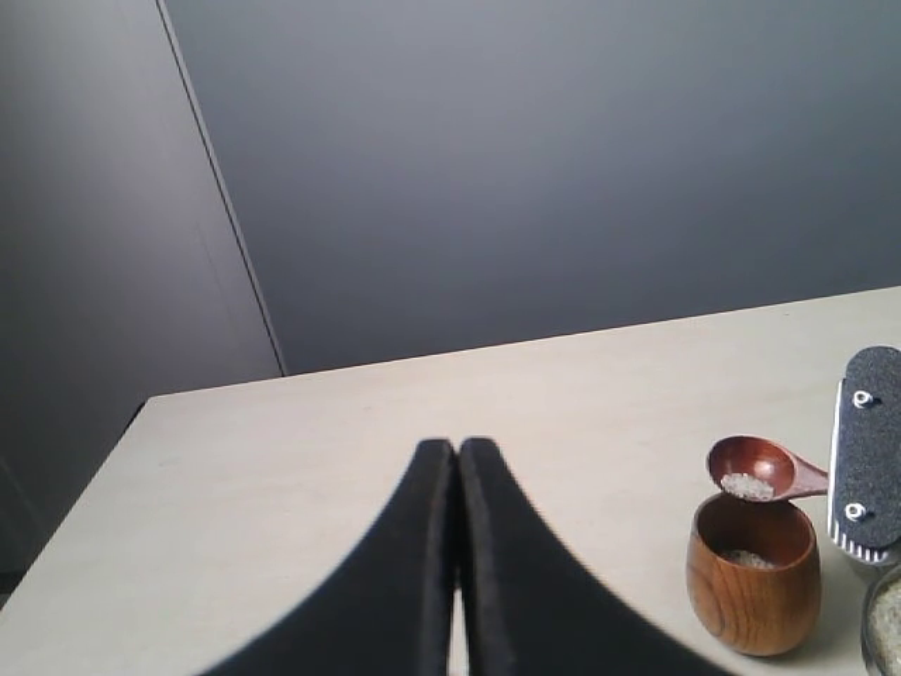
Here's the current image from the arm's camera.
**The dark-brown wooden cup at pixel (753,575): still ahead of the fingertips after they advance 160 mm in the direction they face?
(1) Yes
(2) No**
(1) Yes

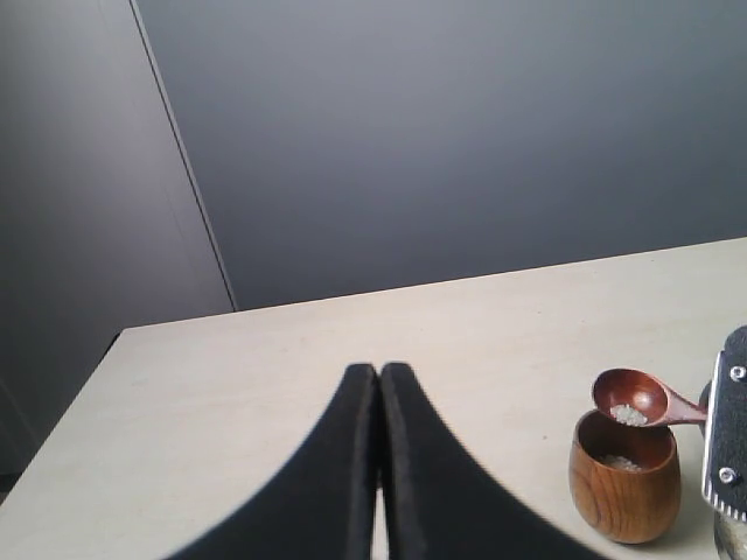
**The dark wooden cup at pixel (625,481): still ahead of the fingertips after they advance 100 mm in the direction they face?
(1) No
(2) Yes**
(2) Yes

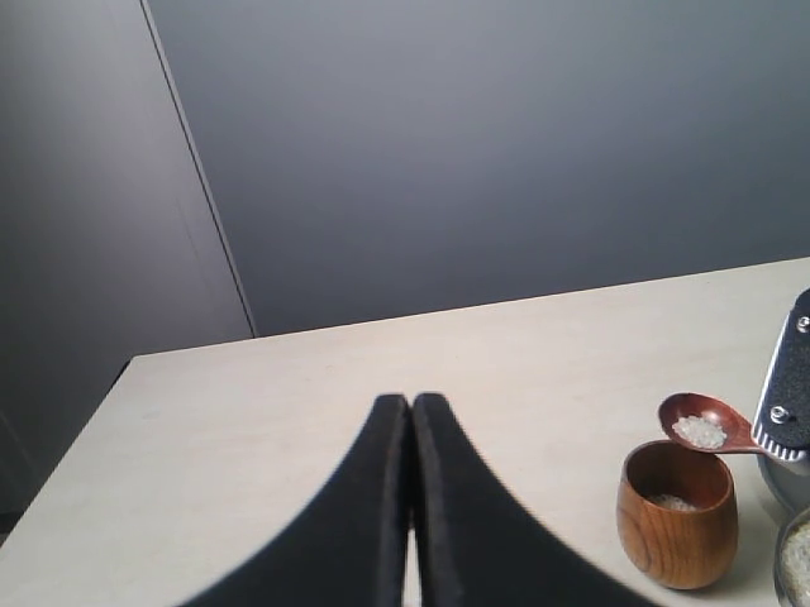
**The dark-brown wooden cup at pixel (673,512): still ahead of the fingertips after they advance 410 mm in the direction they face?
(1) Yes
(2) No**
(2) No

